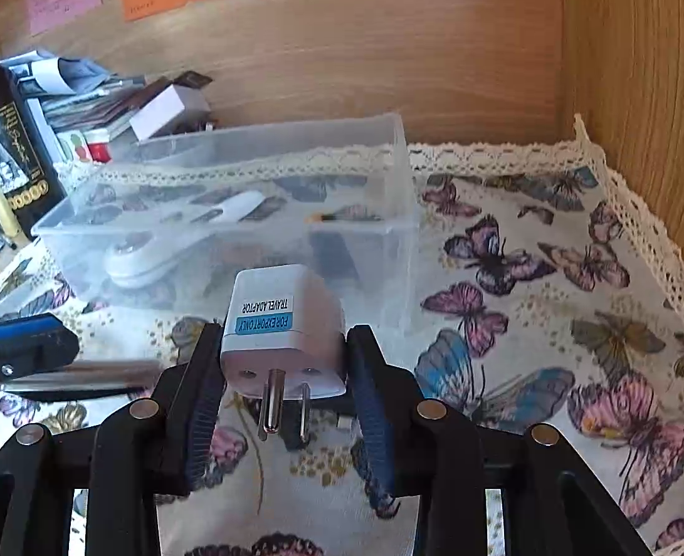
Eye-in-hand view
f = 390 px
Weighing the surface at [42, 208] against the surface at [215, 347] for camera distance, the nearer is the surface at [215, 347].
The depth at the surface at [187, 433] is 7 centimeters.
Depth comparison of the surface at [19, 83] and the surface at [172, 553]: the farther is the surface at [19, 83].
